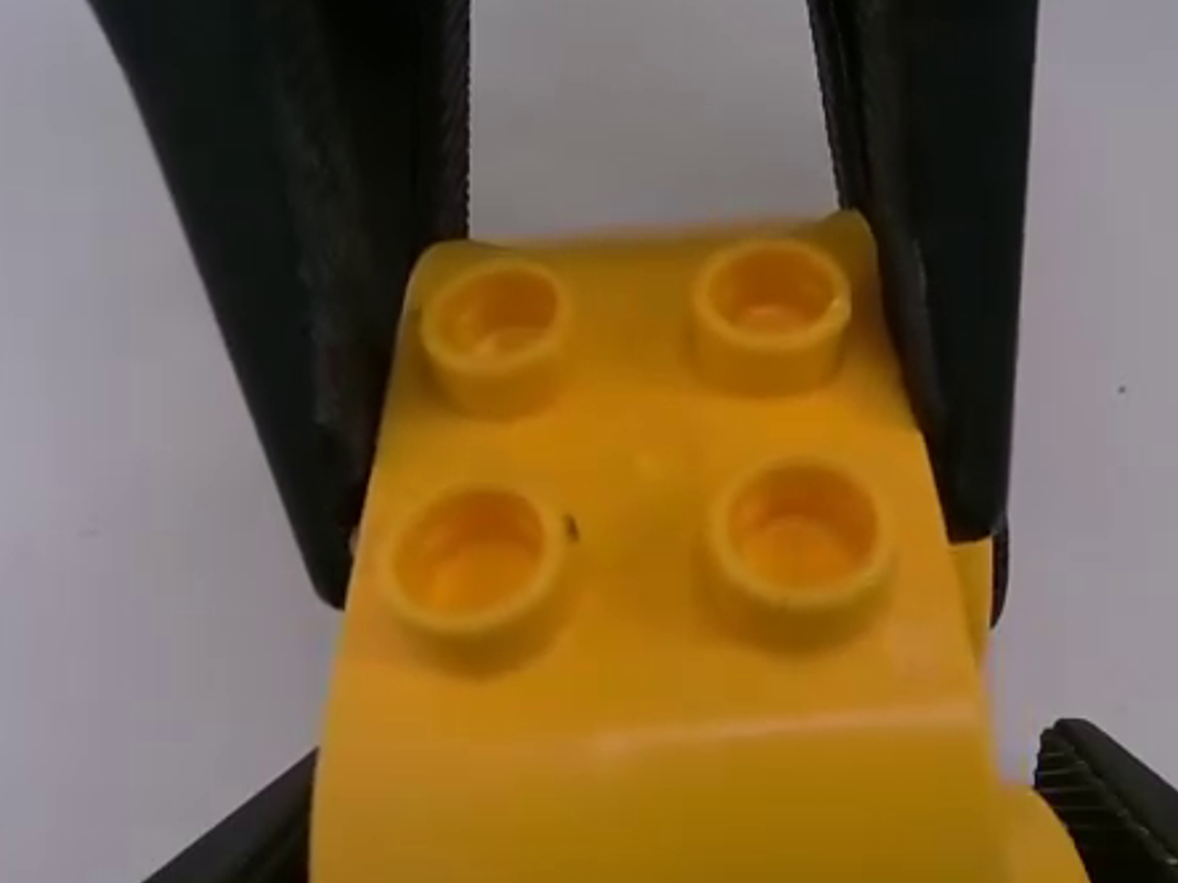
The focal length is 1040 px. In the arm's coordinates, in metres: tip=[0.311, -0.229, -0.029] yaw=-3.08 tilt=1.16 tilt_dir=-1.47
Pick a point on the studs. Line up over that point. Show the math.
Studs: pixel (794, 531)
Spot straight below the gripper: (709, 788)
Error right in the picture ≈ 0.009 m
Error up in the picture ≈ -0.003 m
Picture right, in the arm's axes = (cos(yaw), sin(yaw)) = (cos(-3.08), sin(-3.08)) = (-0.998, -0.062)
Picture up, in the arm's axes = (-sin(yaw), cos(yaw)) = (0.062, -0.998)
Move = error right × picture right + error up × picture up = 0.009 × (-0.998, -0.062) + (-0.003) × (0.062, -0.998) = (-0.009, 0.002) m
Goal = tip + move = (0.311, -0.229) + (-0.009, 0.002) = (0.302, -0.227) m
Length of the move = √((-0.009)² + 0.002²) = 0.009 m
Lined up before moving (within 0.02 m)? 0.009 < 0.02, so yes
